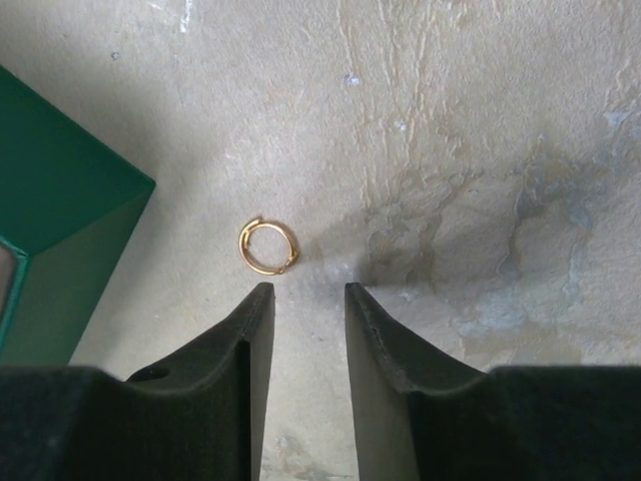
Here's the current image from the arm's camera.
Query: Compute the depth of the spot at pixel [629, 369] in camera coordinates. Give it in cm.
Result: 3.4 centimeters.
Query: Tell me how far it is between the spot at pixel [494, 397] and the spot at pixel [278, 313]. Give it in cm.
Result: 14.1 centimeters.
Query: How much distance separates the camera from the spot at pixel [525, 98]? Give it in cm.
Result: 11.7 centimeters.
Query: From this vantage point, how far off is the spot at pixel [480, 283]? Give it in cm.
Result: 14.4 centimeters.
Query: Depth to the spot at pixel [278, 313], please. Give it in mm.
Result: 171 millimeters.
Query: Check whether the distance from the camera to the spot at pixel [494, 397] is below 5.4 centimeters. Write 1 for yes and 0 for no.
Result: 1
